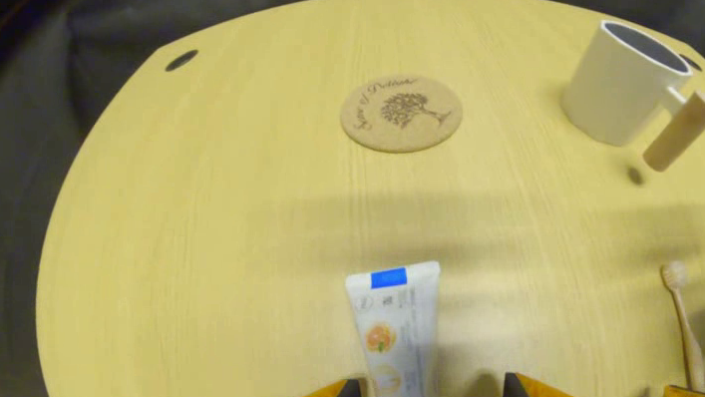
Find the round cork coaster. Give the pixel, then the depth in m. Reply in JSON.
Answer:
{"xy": [402, 113], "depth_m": 0.266}

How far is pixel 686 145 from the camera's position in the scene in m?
0.135

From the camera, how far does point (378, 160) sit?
0.799 feet

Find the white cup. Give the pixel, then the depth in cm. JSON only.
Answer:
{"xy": [617, 90], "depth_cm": 17.7}

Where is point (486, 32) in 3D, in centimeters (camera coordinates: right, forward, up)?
(15.6, 34.8, 26.3)

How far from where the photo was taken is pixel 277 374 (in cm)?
16.9

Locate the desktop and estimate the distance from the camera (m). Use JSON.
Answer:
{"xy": [211, 214], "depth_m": 0.244}

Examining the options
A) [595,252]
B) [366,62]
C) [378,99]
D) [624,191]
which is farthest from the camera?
[366,62]

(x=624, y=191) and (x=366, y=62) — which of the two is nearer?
(x=624, y=191)

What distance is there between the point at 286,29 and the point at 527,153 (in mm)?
402

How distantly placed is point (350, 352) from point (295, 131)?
0.676 feet

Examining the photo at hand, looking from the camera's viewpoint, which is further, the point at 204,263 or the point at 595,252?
the point at 204,263

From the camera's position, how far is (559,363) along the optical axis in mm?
139

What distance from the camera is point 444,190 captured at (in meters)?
0.220

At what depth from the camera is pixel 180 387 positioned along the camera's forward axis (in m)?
0.172

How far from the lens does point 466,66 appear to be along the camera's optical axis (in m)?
0.301

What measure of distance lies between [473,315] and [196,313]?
0.632ft

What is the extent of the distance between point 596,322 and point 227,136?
35.3 centimetres

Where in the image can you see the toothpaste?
(402,392)

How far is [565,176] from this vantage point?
21.1 cm

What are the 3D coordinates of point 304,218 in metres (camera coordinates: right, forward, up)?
(-0.034, 0.225, -0.016)
